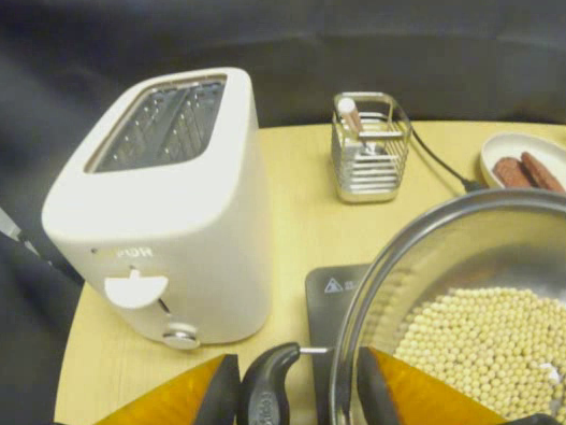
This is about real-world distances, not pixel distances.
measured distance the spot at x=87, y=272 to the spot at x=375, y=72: 0.498 m.
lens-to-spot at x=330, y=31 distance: 0.433 m.
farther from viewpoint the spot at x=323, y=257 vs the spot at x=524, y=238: The spot at x=323, y=257.
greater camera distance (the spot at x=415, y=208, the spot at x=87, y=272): The spot at x=415, y=208.
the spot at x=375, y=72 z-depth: 0.487 m.
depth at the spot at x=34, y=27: 0.341 m.
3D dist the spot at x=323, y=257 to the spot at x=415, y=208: 0.144 m.
